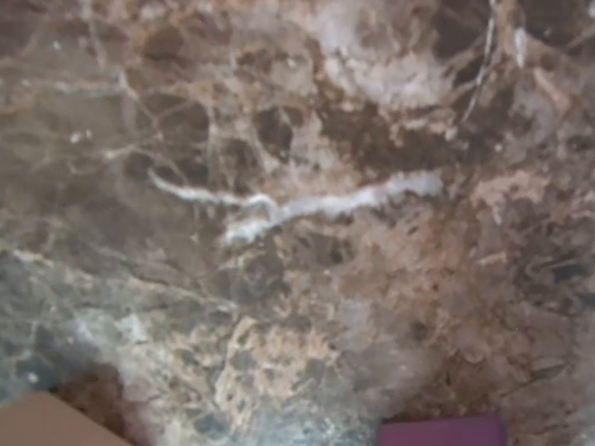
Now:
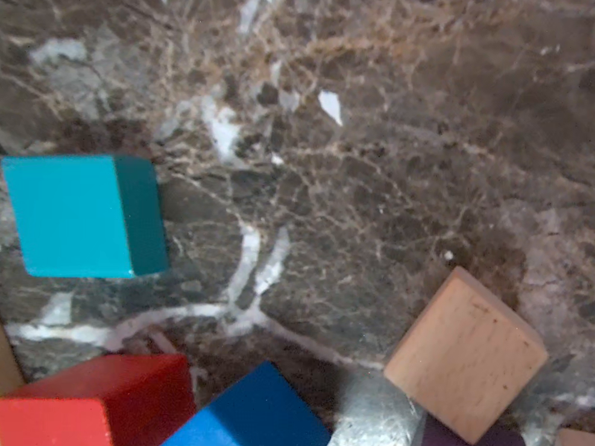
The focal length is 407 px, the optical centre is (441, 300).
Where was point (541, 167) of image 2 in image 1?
[108, 269]
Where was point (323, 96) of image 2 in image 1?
out of view
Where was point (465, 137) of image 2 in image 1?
[13, 244]
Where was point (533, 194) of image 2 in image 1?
[107, 301]
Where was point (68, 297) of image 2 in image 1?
out of view
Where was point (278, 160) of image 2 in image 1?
out of view
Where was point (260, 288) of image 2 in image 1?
out of view
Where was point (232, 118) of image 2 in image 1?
out of view
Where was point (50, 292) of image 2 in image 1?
out of view
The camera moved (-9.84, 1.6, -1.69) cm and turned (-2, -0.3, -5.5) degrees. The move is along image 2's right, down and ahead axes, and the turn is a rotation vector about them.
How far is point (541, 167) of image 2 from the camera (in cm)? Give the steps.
Same point in image 1: (108, 269)
Lens distortion: small, but non-square pixels can throw off triangulation
Depth by eye ≈ 10.7 cm
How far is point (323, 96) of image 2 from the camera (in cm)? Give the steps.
Same point in image 1: out of view, so can't triangulate
Depth by eye ≈ 10.6 cm
